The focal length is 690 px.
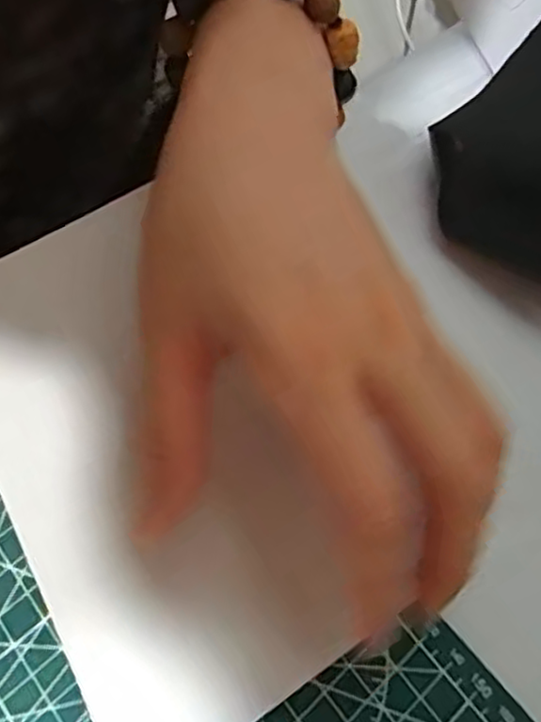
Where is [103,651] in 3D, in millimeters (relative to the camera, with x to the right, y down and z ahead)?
(-48, 83, 222)

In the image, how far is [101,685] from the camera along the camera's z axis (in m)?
0.219

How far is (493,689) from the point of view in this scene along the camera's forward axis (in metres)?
0.218

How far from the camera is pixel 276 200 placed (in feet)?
0.611

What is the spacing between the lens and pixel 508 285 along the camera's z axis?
0.266m

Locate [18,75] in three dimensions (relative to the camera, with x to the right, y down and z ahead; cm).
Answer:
(-8.8, -10.1, 23.8)

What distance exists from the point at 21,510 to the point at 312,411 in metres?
0.117

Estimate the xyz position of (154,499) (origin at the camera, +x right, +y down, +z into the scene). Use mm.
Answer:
(-33, 38, 211)

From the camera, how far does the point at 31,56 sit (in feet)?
0.770

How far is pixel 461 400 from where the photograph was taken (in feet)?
0.605

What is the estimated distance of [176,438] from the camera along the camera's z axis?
8.13 inches

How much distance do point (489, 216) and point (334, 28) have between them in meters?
0.101

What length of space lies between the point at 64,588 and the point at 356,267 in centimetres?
13.4

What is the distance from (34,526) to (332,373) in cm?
12.1

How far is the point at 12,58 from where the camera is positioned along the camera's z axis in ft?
0.759

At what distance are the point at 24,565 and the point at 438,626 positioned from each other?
0.130m

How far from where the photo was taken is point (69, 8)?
0.741 feet

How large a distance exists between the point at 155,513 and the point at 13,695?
0.218ft
